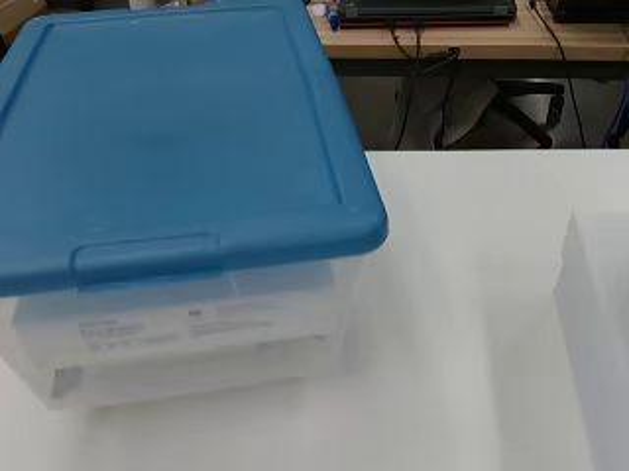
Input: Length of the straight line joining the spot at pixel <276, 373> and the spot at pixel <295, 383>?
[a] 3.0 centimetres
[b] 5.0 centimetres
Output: [a] 3.0 centimetres
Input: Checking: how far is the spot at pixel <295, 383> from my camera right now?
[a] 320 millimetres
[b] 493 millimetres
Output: [b] 493 millimetres
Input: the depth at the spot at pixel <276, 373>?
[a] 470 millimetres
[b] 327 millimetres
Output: [a] 470 millimetres
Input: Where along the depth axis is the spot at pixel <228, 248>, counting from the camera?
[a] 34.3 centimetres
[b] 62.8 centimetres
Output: [a] 34.3 centimetres
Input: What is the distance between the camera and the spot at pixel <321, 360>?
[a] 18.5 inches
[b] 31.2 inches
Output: [a] 18.5 inches
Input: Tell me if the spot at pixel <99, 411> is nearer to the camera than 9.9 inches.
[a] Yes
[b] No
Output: [b] No
